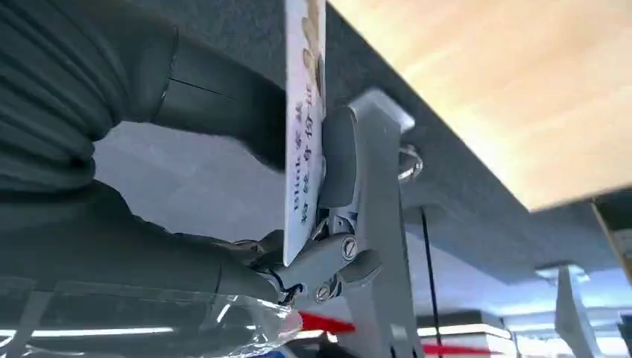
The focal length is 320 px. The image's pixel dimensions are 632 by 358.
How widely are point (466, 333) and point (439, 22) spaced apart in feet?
17.685

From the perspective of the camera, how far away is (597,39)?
0.840 feet

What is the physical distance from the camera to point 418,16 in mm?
246

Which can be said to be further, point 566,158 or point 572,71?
point 566,158

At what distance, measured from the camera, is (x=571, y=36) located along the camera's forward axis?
0.835ft

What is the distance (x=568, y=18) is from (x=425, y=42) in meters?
0.104

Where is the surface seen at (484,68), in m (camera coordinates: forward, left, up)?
(0.283, -0.149, 0.099)

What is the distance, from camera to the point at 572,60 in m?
0.273

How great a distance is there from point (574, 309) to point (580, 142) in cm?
319.6

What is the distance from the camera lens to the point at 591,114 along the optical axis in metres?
0.322

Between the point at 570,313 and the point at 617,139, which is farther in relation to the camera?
the point at 570,313

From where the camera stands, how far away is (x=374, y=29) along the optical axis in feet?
0.844

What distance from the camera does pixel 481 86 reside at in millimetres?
299

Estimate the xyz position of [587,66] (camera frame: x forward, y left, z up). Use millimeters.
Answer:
(277, -235, 99)

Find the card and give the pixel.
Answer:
(304,112)

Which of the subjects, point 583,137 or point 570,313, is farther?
point 570,313

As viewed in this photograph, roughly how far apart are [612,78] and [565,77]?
42 millimetres

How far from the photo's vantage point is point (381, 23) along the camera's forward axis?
0.252 metres
